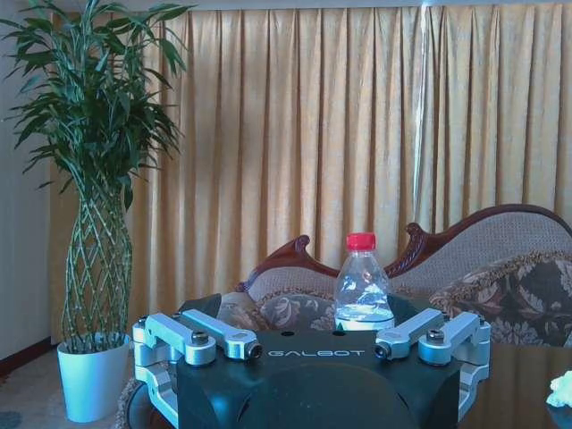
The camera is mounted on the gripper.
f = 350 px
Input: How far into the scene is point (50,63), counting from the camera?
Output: About 64.4 inches from the camera.
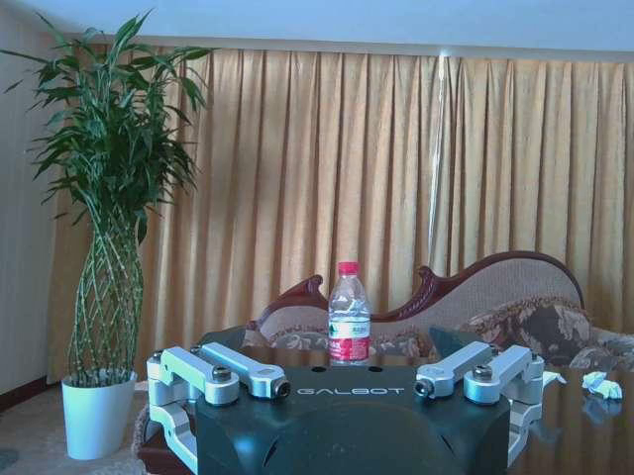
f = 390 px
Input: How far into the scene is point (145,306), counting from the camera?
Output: About 100.6 inches from the camera.
